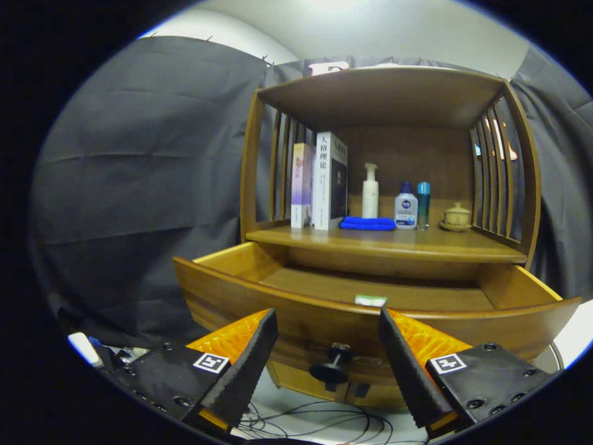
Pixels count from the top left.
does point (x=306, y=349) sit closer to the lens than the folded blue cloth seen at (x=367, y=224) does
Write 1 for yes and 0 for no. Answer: 1
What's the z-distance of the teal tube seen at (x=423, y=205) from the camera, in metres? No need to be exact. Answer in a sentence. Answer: Looking through the camera, the teal tube seen at (x=423, y=205) is about 0.46 metres away.
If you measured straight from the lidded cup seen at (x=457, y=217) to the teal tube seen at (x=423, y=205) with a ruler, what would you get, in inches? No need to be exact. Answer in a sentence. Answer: The distance separating the lidded cup seen at (x=457, y=217) and the teal tube seen at (x=423, y=205) is roughly 4 inches.
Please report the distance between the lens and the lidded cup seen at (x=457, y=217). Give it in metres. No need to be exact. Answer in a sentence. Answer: The estimated depth of the lidded cup seen at (x=457, y=217) from the camera is 0.40 metres.
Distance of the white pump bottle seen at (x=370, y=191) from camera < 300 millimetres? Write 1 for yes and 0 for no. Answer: 0
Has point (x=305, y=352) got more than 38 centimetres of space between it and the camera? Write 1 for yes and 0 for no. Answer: 0
